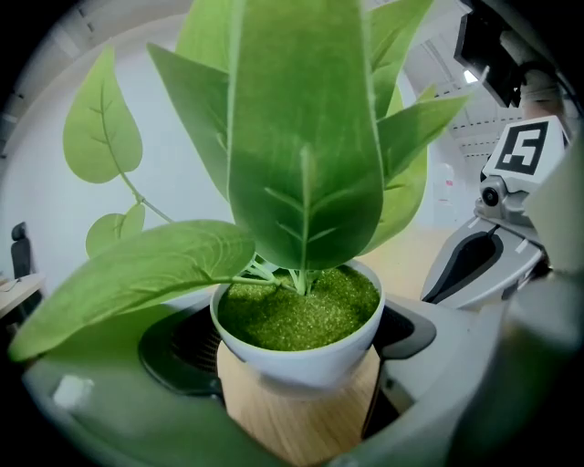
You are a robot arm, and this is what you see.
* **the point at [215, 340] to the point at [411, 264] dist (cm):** 32.3
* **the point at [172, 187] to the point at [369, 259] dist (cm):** 82.7
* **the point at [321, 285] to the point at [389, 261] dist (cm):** 23.8
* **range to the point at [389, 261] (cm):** 24.9
